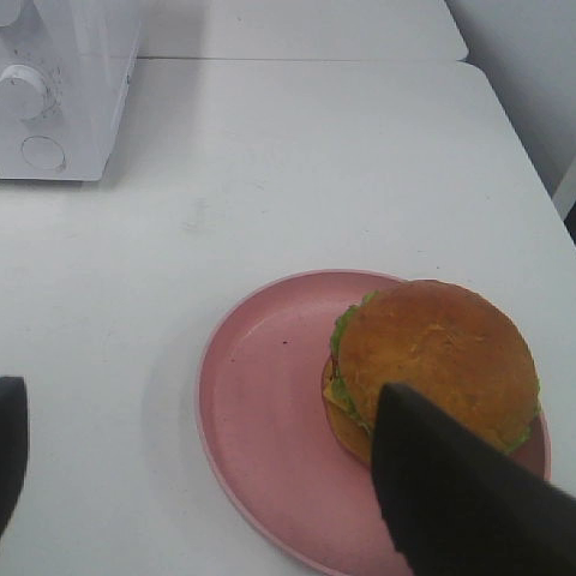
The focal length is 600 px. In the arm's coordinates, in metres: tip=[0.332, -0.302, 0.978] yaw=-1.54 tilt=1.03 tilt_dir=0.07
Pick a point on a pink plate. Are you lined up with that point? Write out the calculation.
Pink plate: at (261, 397)
Where the gripper would land, going straight down: below the image
Offset right in the image ≈ 0.029 m
Offset up in the image ≈ 0.124 m
Image right, in the arm's axes = (cos(yaw), sin(yaw)) = (cos(-1.54), sin(-1.54)) = (0.031, -1.000)
Image up, in the arm's axes = (-sin(yaw), cos(yaw)) = (1.000, 0.031)
Move = offset right × image right + offset up × image up = 0.029 × (0.031, -1.000) + 0.124 × (1.000, 0.031) = (0.125, -0.025) m
Goal = tip + move = (0.332, -0.302) + (0.125, -0.025) = (0.457, -0.327) m
Length of the move = √(0.125² + (-0.025)²) = 0.127 m
Lined up (within 0.02 m)? 0.127 ≥ 0.02, so no
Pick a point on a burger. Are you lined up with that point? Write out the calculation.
Burger: at (435, 361)
Where the gripper would land, going straight down: below the image
Offset right in the image ≈ 0.107 m
Offset up in the image ≈ 0.093 m
Image right, in the arm's axes = (cos(yaw), sin(yaw)) = (cos(-1.54), sin(-1.54)) = (0.031, -1.000)
Image up, in the arm's axes = (-sin(yaw), cos(yaw)) = (1.000, 0.031)
Move = offset right × image right + offset up × image up = 0.107 × (0.031, -1.000) + 0.093 × (1.000, 0.031) = (0.096, -0.104) m
Goal = tip + move = (0.332, -0.302) + (0.096, -0.104) = (0.428, -0.406) m
Length of the move = √(0.096² + (-0.104)²) = 0.142 m
Lined up (within 0.02 m)? 0.142 ≥ 0.02, so no
